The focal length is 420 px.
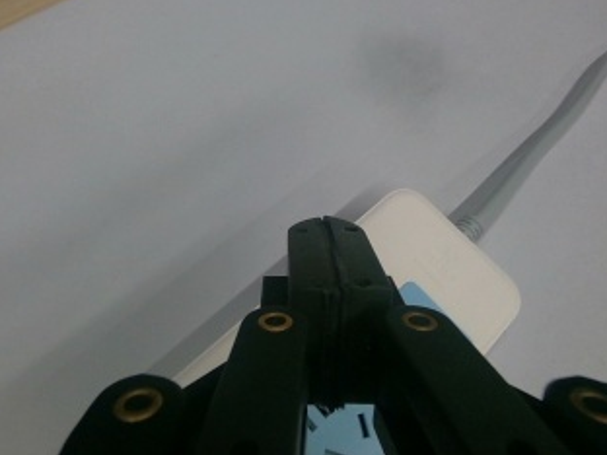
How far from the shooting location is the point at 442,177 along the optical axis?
0.739ft

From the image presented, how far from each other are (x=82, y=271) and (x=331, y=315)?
0.142 meters

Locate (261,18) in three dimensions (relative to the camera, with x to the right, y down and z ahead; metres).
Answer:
(-0.025, -0.125, 0.250)

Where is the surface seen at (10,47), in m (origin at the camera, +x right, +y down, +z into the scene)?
(-0.157, -0.097, 0.217)

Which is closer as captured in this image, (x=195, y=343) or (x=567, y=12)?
(x=195, y=343)

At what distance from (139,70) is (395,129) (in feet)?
0.469

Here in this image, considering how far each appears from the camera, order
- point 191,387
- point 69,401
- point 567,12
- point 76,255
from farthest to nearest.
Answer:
1. point 567,12
2. point 76,255
3. point 69,401
4. point 191,387

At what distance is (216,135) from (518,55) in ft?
0.645

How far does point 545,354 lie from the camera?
7.69 inches

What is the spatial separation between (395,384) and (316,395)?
1.9cm

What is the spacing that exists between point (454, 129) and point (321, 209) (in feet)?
0.305

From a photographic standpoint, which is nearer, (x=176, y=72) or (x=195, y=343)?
(x=195, y=343)

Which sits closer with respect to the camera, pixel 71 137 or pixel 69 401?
pixel 69 401

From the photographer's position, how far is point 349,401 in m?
0.083

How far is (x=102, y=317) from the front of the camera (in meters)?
0.174

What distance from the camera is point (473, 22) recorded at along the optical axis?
10.82 inches

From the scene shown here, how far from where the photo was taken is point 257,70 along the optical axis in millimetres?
235

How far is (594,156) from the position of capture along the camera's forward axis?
0.804 ft

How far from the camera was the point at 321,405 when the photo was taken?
0.277 feet

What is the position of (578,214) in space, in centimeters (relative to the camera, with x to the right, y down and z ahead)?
(14.5, -0.7, 22.8)

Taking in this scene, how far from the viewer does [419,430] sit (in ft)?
0.203

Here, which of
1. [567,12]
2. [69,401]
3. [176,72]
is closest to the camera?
[69,401]

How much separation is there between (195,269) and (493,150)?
17.2 centimetres
